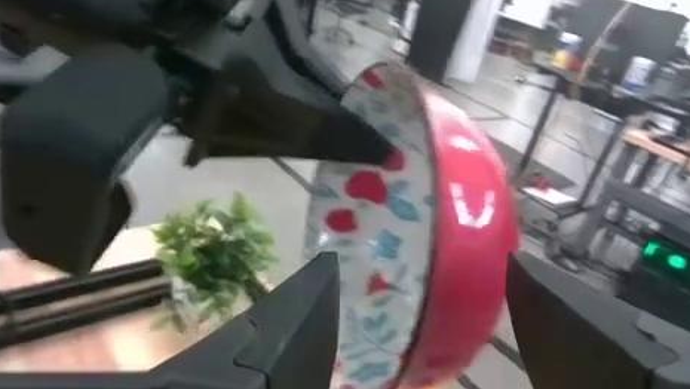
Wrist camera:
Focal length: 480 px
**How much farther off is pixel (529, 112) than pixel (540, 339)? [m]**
4.32 m.

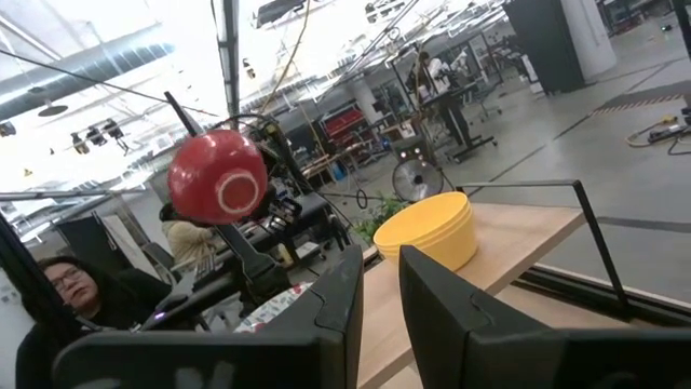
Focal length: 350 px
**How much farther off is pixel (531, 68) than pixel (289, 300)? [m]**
4.52 m.

